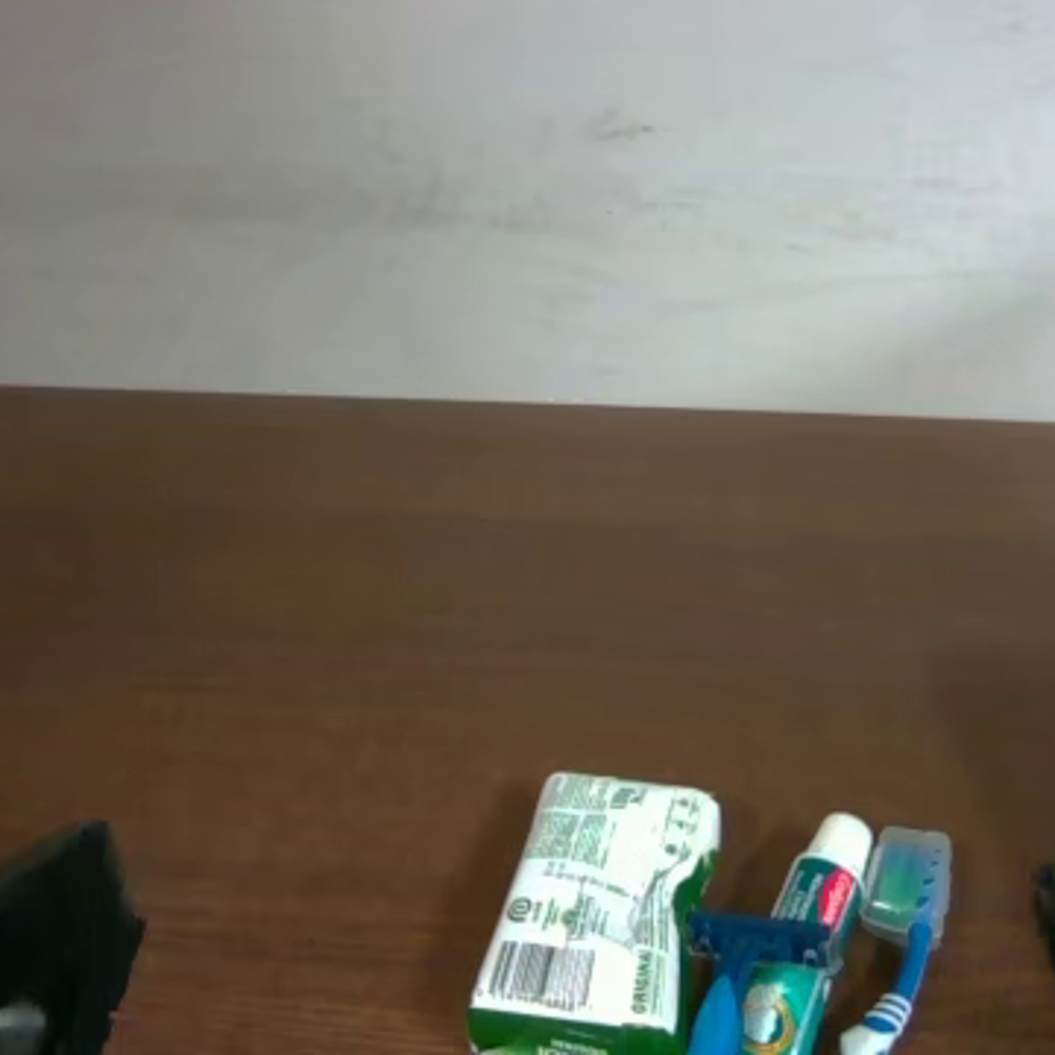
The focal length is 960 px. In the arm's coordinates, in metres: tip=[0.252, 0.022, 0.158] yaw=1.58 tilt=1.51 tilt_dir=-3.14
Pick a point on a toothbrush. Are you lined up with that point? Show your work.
Toothbrush: at (909, 865)
Spot straight below the gripper: below the image
Error right in the image ~ 0.097 m
Error up in the image ~ 0.133 m
Image right, in the arm's axes = (cos(yaw), sin(yaw)) = (cos(1.58), sin(1.58)) = (-0.009, 1.000)
Image up, in the arm's axes = (-sin(yaw), cos(yaw)) = (-1.000, -0.009)
Move = error right * image right + error up * image up = 0.097 * (-0.009, 1.000) + 0.133 * (-1.000, -0.009) = (-0.134, 0.096) m
Goal = tip + move = (0.252, 0.022) + (-0.134, 0.096) = (0.118, 0.118) m
Length of the move = sqrt((-0.134)**2 + 0.096**2) = 0.165 m
Lined up (within 0.02 m)? 0.165 >= 0.02, so no
